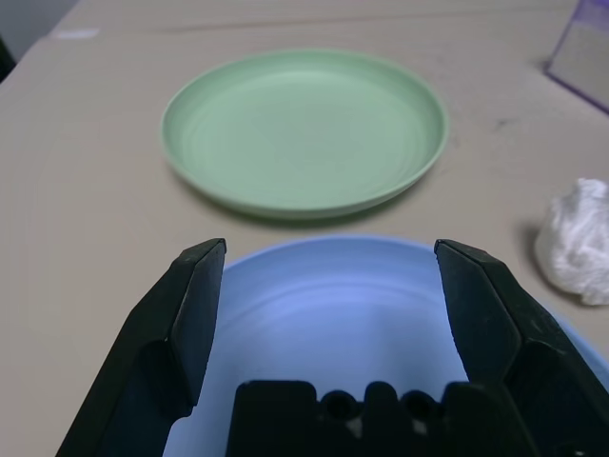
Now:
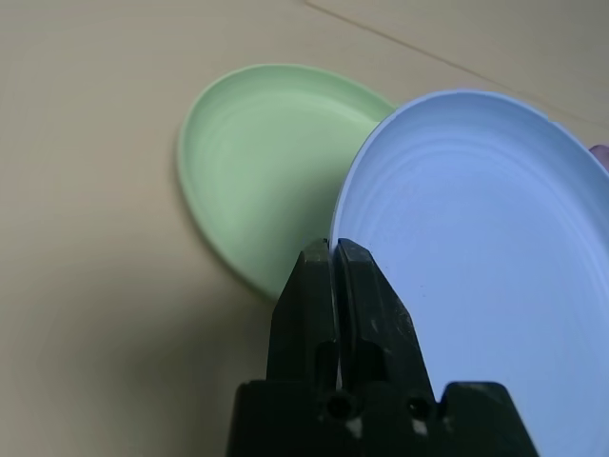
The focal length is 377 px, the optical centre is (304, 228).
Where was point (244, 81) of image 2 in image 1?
[214, 82]
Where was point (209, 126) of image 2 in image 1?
[190, 121]
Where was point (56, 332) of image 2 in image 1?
[78, 299]
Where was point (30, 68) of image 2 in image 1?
[51, 134]
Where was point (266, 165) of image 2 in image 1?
[247, 135]
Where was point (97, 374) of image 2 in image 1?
[113, 323]
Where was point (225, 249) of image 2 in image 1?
[211, 197]
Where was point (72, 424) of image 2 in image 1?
[95, 364]
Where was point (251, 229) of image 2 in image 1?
[238, 182]
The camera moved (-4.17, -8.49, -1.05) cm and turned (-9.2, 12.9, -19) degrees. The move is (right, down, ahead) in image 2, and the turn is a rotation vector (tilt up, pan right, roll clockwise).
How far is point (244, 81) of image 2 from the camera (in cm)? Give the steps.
Match in image 1: (214, 82)
Lens distortion: small
Corrected for the turn = (214, 82) rotated by (9.2, -12.9, 19) degrees = (181, -47)
Parallax in y = -47 − 81 = -128 px
Pixels from centre = -47 − 228 = -275 px
Depth = (focal length × move down − pixels from centre × move ahead) ÷ parallax = (377 × (-8.49) − (-275) × (-1.05)) ÷ (-128) = (-3200.73 − 288.75) ÷ (-128) = -3489.48 ÷ (-128) = 27.3 cm
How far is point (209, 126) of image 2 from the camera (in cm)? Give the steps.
Match in image 1: (190, 121)
Lens distortion: small
Corrected for the turn = (190, 121) rotated by (9.2, -12.9, 19) degrees = (139, -14)
Parallax in y = -14 − 126 = -140 px
Pixels from centre = -14 − 228 = -242 px
Depth = (focal length × move down − pixels from centre × move ahead) ÷ parallax = (377 × (-8.49) − (-242) × (-1.05)) ÷ (-140) = (-3200.73 − 254.1) ÷ (-140) = -3454.83 ÷ (-140) = 24.7 cm
